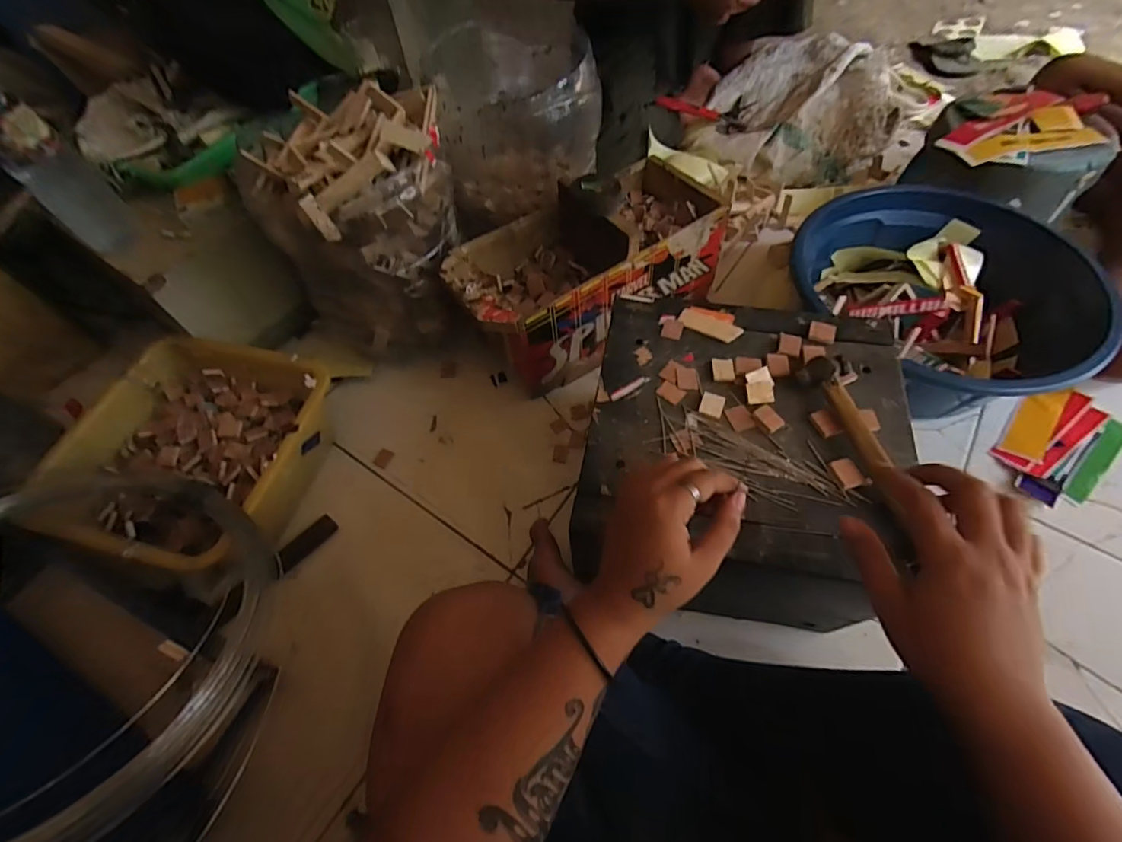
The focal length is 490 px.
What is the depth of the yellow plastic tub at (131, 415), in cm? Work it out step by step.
Endpoints: (36, 467), (320, 465)
Physical size ≈ 35.6 cm
Size in pixels = √((320 - 36)² + (467 - 465)²) = 284 px
Distance = focal length × physical size / size in pixels = 490 × 35.6 / 284 = 61.4 cm
